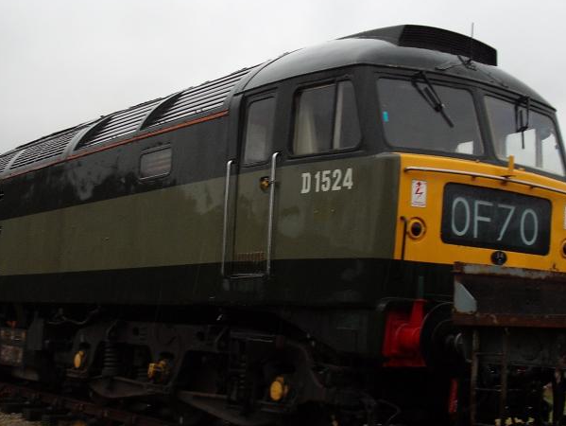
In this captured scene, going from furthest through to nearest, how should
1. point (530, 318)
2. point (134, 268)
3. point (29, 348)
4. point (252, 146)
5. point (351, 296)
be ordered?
point (29, 348) > point (134, 268) > point (252, 146) > point (351, 296) > point (530, 318)

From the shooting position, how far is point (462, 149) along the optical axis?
7.74m

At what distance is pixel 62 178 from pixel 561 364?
833 cm

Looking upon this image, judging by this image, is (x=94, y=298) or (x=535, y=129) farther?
(x=94, y=298)

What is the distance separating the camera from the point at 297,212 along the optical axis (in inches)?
306

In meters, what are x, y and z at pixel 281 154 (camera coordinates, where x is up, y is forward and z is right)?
(0.53, 7.98, -0.02)

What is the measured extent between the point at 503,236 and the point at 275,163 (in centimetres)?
212

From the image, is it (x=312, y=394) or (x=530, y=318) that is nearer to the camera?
(x=530, y=318)

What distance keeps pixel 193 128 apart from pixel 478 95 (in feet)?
9.89

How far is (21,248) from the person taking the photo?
1308 cm

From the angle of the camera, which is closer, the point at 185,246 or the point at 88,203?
the point at 185,246

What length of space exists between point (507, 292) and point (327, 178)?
1.94 metres

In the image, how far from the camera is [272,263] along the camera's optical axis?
7922 mm

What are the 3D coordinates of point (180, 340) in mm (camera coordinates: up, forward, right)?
(-1402, 9582, -1127)

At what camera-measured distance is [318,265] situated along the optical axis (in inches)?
295

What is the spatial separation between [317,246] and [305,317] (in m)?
0.67

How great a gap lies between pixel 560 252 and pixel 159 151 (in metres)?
4.47

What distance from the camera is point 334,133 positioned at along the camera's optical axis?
25.1 ft

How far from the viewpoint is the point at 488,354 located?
6.05 m

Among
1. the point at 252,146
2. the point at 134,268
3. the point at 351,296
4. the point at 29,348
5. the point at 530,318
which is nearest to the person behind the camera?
the point at 530,318

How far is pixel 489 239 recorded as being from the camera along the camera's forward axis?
7.56m

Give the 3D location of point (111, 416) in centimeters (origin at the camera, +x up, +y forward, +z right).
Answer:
(-261, 1114, -221)

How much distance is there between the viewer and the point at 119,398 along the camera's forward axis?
1115cm
